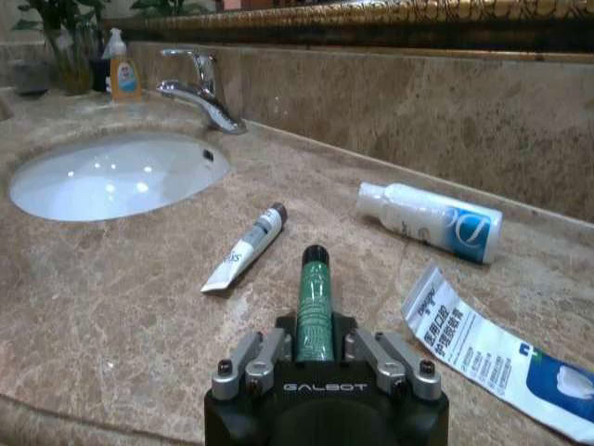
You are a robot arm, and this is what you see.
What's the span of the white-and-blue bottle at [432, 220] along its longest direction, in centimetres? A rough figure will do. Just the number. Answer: 14
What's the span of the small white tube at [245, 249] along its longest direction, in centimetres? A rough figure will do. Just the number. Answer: 11
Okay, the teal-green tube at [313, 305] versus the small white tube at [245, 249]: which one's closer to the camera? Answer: teal-green tube
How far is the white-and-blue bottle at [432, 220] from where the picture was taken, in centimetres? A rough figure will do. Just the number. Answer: 29
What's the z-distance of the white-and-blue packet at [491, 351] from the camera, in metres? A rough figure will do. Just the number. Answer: 0.21
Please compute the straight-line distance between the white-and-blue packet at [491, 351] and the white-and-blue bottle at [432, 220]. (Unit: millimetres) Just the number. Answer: 112
